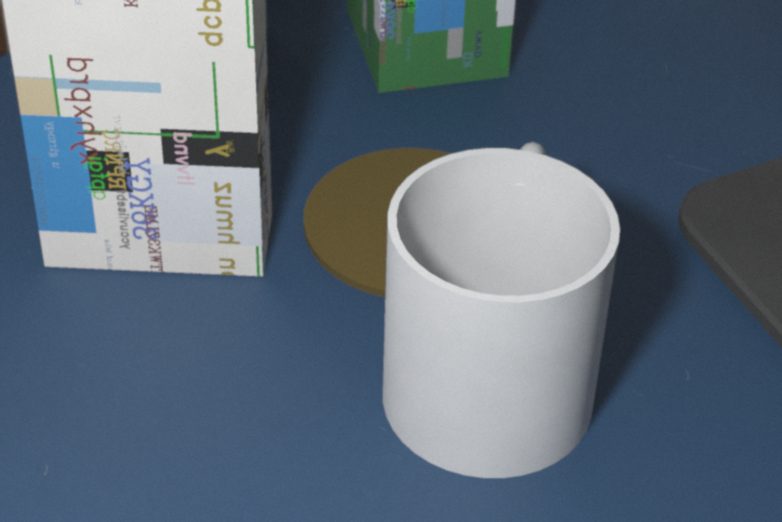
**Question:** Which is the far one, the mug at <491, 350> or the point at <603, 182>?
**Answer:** The point at <603, 182>

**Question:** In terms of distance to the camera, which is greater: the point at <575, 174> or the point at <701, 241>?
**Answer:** The point at <701, 241>

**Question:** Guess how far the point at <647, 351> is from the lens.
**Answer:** 67.9 centimeters

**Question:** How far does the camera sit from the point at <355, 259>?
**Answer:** 70.9 centimeters

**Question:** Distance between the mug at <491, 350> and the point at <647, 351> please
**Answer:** 11.8 centimeters

